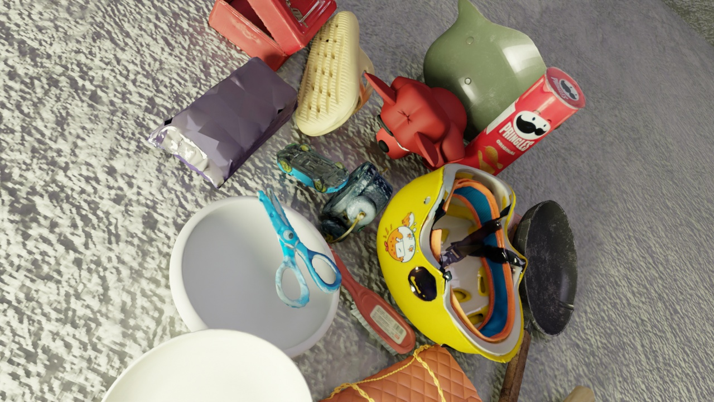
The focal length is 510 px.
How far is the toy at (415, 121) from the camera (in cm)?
74.6
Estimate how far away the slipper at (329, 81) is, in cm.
75.4
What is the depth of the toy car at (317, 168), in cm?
65.4
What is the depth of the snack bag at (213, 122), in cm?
63.3
